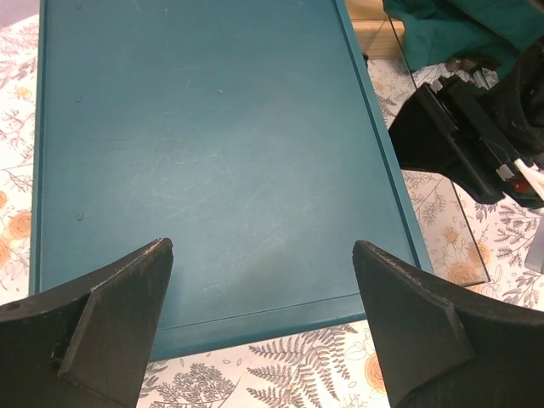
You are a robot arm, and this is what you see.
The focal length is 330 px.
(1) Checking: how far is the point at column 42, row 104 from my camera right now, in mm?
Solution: Close to 206 millimetres.
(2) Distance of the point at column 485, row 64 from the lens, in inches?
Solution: The camera is 19.7 inches from the point at column 485, row 64.
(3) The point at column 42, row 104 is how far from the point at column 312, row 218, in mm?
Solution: Best guess: 183 millimetres.
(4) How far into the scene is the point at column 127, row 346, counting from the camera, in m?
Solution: About 0.104 metres from the camera.
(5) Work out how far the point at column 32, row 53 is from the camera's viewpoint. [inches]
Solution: The point at column 32, row 53 sits about 15.7 inches away.
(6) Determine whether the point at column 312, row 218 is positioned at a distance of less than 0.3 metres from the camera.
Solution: Yes.
